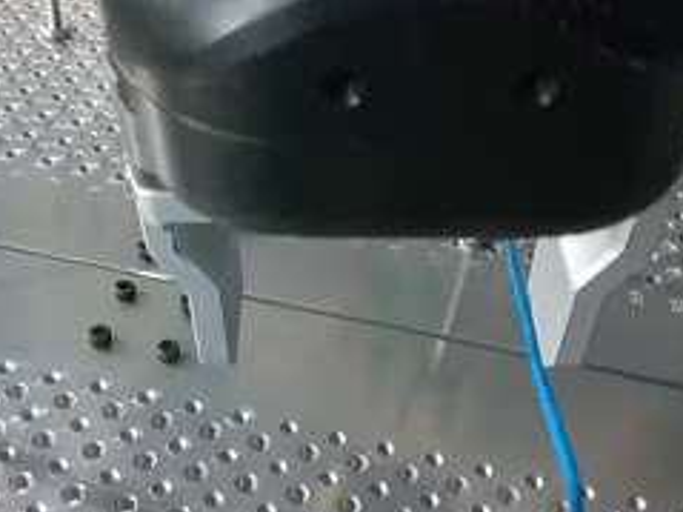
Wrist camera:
Is it pixel (x=78, y=264) or pixel (x=247, y=433) that's closer to the camera?
(1) pixel (x=247, y=433)
(2) pixel (x=78, y=264)
1
Pixel (x=667, y=241) is less than 30 inches from camera, true?
(1) No
(2) Yes
2
Calculate the distance from pixel (x=281, y=261) to pixel (x=530, y=484).
(1) 4 inches
(2) 10 inches
(3) 6 inches
(4) 2 inches
3
Need the farther of pixel (x=530, y=484) and pixel (x=281, y=261) from the camera.
(1) pixel (x=281, y=261)
(2) pixel (x=530, y=484)
1
Any idea how far pixel (x=247, y=433) is from pixel (x=27, y=276)?
(1) 5 inches
(2) 10 inches
1
From this vantage point, how far off is pixel (x=364, y=353)?
(1) 31 inches
(2) 15 inches
2
Using depth, how far is pixel (x=667, y=241) from pixel (x=364, y=353)?
(1) 4 inches
(2) 8 inches
(3) 14 inches
2
What distance separates pixel (x=27, y=276) from the camera?
(1) 16 inches
(2) 28 inches
1
